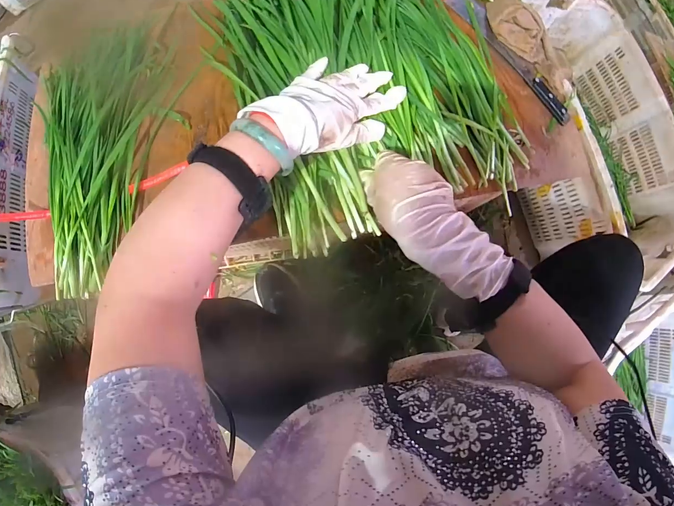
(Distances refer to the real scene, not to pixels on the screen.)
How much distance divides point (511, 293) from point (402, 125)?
0.227m

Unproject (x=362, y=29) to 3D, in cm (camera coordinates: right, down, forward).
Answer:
(3.5, -29.0, 36.8)

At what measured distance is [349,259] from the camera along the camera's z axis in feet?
2.327

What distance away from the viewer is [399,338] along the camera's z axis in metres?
0.727

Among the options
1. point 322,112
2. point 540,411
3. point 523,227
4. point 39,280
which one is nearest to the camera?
point 540,411

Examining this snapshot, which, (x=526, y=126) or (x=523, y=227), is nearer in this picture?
(x=526, y=126)

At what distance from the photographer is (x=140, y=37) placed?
0.356 m

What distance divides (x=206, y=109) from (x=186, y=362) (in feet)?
1.017

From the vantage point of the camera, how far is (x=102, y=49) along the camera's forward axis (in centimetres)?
35.1

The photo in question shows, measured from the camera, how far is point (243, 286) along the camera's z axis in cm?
72.5

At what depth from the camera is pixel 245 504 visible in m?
0.141

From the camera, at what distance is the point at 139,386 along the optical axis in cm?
16.3

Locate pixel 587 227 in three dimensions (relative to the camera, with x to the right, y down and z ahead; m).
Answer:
(0.521, -0.045, 0.555)

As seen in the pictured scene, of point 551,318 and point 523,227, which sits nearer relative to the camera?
point 551,318

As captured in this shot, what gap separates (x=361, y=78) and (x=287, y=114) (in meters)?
0.148

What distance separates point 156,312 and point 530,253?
0.893 m

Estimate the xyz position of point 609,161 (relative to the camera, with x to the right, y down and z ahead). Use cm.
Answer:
(83.0, -26.1, 74.4)

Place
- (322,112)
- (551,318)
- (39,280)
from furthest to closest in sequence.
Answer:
(39,280) → (322,112) → (551,318)

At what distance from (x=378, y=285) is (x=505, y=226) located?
382 millimetres

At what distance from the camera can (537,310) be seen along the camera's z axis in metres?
0.243

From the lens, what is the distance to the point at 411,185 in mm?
292

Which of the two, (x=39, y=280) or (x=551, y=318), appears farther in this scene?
(x=39, y=280)

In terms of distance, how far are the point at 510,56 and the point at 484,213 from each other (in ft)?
1.422
